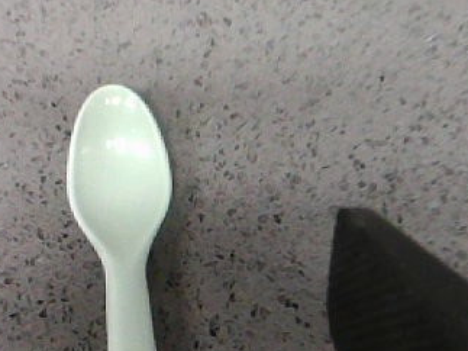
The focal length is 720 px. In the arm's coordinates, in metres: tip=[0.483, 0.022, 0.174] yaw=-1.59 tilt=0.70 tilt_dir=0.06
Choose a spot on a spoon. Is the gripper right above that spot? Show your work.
Spoon: pixel (118, 176)
Where the gripper would land: (161, 291)
Error right in the picture ~ -0.014 m
Error up in the picture ~ 0.035 m
Picture right, in the arm's axes = (cos(yaw), sin(yaw)) = (cos(-1.59), sin(-1.59)) = (-0.019, -1.000)
Picture up, in the arm's axes = (-sin(yaw), cos(yaw)) = (1.000, -0.019)
Move = error right * picture right + error up * picture up = -0.014 * (-0.019, -1.000) + 0.035 * (1.000, -0.019) = (0.035, 0.013) m
Target = tip + move = (0.483, 0.022) + (0.035, 0.013) = (0.518, 0.035) m
Length of the move = sqrt(0.035**2 + 0.013**2) = 0.037 m
Lined up (within 0.02 m)? 0.037 >= 0.02, so no
